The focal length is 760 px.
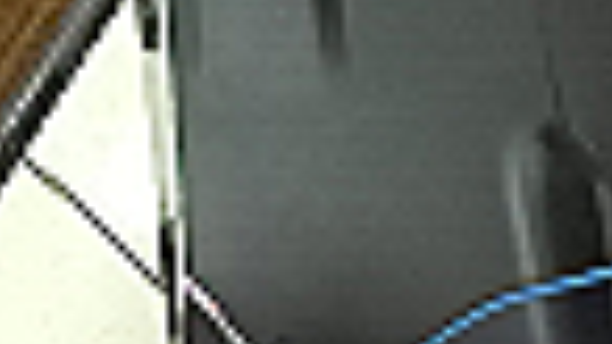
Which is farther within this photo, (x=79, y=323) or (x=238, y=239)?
(x=79, y=323)

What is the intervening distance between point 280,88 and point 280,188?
57 millimetres

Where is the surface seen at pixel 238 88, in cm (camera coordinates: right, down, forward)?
(-3.6, -4.7, 42.7)

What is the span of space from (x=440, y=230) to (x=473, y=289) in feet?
0.115

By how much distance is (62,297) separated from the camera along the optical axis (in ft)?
2.315

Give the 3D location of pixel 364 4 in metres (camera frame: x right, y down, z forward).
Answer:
(0.034, -0.098, 0.437)

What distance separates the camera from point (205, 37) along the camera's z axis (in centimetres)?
43.1

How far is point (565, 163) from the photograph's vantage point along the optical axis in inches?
15.76

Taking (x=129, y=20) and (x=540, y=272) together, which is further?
(x=129, y=20)

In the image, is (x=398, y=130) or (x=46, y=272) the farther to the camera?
(x=46, y=272)

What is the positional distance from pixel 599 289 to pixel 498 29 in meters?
0.158

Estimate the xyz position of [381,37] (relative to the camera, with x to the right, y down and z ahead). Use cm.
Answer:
(4.4, -7.7, 43.3)

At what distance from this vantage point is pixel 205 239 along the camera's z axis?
0.412 metres

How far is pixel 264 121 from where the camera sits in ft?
1.390

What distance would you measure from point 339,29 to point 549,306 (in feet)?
0.627

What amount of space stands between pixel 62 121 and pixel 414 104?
0.391 meters

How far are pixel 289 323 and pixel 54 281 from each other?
366mm

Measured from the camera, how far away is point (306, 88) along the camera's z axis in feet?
1.404

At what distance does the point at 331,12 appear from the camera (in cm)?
43.6

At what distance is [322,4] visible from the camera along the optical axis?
437 millimetres

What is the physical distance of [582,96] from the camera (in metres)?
0.463
